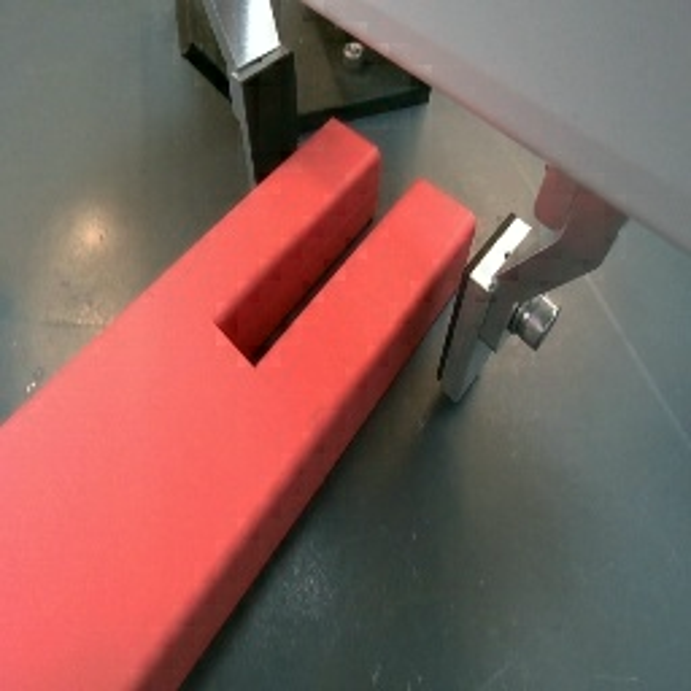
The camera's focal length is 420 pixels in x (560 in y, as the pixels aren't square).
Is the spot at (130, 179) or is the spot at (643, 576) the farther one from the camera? spot at (130, 179)
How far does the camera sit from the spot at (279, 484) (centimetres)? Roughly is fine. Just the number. 10
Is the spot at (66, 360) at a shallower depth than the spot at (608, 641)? No
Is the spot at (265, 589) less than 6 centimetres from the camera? No
